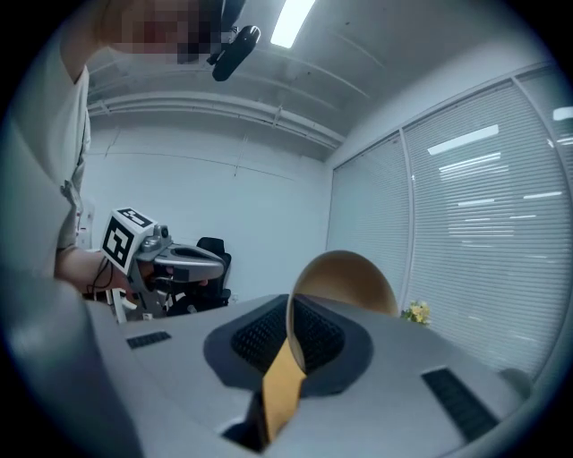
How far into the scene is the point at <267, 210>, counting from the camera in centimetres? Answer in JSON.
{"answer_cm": 184}
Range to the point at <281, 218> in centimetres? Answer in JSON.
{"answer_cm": 189}
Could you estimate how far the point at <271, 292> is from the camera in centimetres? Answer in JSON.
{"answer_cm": 178}
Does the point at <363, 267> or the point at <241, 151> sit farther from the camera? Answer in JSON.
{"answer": "point at <241, 151>"}
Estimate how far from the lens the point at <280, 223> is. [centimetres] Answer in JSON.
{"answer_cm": 188}
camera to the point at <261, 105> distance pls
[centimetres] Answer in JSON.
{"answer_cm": 129}
